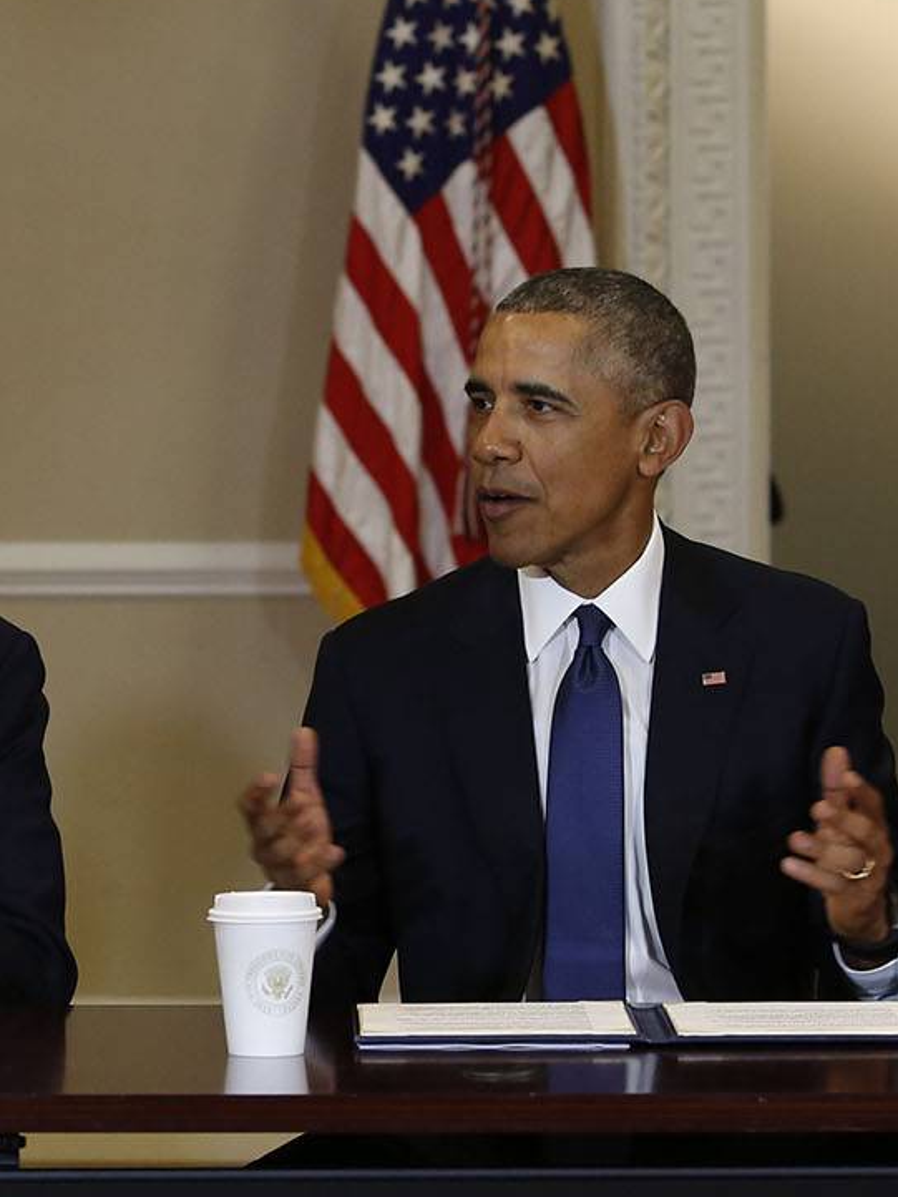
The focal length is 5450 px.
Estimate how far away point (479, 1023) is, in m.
4.391
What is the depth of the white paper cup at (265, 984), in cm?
430.5
